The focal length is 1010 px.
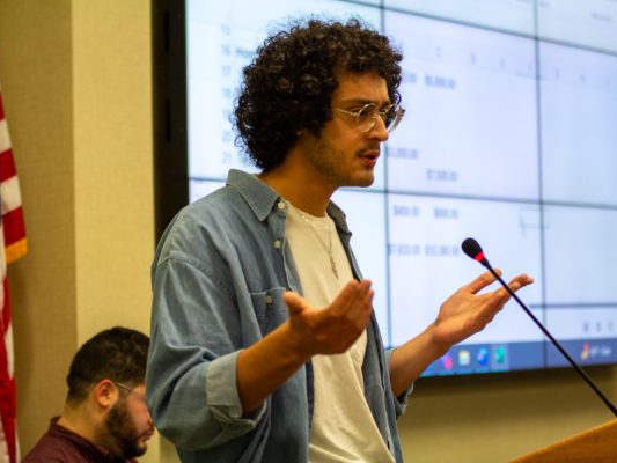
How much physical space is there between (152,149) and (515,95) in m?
1.67

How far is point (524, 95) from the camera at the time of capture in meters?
4.07

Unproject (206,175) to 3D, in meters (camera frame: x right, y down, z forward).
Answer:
(-0.31, -0.17, 3.03)

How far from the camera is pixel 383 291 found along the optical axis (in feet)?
11.4

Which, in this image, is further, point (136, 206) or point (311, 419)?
point (136, 206)

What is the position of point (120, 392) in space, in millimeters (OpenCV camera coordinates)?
(-517, 445, 2783)

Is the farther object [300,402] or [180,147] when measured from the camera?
[180,147]

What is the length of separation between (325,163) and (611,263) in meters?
2.78

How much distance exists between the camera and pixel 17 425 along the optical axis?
2.98 m

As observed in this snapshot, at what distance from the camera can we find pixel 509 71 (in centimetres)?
401

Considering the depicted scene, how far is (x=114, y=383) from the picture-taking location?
276cm

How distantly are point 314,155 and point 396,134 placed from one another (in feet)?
5.90

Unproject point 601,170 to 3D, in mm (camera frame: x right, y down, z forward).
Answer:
(1257, -261, 4308)

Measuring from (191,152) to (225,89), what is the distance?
0.77 feet

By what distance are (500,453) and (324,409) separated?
2487 millimetres

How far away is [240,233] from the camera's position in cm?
171

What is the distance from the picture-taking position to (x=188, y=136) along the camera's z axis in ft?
9.84

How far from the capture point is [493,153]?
12.9ft

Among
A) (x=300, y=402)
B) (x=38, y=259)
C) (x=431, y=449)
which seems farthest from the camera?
(x=431, y=449)

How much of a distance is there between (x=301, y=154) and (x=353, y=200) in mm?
1552

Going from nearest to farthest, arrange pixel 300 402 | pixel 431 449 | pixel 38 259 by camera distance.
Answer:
pixel 300 402 < pixel 38 259 < pixel 431 449

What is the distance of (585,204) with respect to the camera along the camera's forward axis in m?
4.22

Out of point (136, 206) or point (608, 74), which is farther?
point (608, 74)
